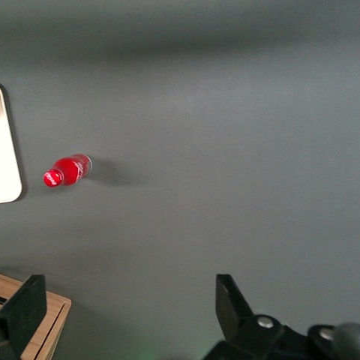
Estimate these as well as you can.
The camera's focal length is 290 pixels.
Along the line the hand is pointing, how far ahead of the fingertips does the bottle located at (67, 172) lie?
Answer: The gripper's remaining advance to be level with the bottle located at (67, 172) is 33.3cm.
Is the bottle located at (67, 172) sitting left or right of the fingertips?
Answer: The side of the gripper that the bottle located at (67, 172) is on is the left.
